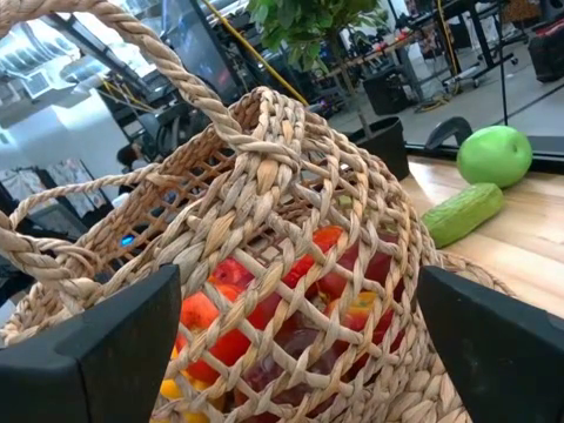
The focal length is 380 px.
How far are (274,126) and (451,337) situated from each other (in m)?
0.152

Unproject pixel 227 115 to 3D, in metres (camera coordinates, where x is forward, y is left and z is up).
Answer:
(0.192, 0.028, 0.048)

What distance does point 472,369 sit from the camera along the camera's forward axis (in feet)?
0.279

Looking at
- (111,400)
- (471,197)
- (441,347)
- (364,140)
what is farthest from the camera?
(364,140)

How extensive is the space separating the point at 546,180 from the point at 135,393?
54.1 cm

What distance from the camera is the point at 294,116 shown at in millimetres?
232

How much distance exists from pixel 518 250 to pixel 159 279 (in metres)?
0.395

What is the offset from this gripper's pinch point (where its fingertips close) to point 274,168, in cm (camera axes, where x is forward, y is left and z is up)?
(6.3, 1.0, 3.9)

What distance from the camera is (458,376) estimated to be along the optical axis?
0.090 m

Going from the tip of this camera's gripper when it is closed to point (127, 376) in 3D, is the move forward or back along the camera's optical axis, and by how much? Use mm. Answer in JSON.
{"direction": "back", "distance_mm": 40}

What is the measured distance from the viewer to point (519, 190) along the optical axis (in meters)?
0.481

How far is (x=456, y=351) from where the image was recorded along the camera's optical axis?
9.1 cm

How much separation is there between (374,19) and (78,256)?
565 millimetres

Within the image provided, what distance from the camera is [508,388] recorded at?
7.5 centimetres

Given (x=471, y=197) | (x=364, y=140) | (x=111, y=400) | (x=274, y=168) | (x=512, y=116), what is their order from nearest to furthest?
(x=111, y=400) → (x=274, y=168) → (x=471, y=197) → (x=364, y=140) → (x=512, y=116)

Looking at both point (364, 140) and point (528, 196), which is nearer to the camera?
point (528, 196)

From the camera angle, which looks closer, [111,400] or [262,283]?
[111,400]

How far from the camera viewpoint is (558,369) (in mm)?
64

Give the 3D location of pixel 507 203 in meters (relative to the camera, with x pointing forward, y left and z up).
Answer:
(0.470, -0.274, 0.009)

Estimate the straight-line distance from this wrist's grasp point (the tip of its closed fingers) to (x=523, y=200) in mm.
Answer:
450

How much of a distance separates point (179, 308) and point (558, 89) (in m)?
4.345

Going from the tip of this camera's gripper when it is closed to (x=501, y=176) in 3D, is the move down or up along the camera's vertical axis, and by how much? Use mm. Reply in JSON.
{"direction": "up", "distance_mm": 62}

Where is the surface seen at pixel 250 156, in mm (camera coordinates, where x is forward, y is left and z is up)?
(176, 15, 25)

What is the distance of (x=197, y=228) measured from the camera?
0.490 feet

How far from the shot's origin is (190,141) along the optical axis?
385 millimetres

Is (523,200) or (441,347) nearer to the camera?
(441,347)

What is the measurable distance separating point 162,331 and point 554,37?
458.8 centimetres
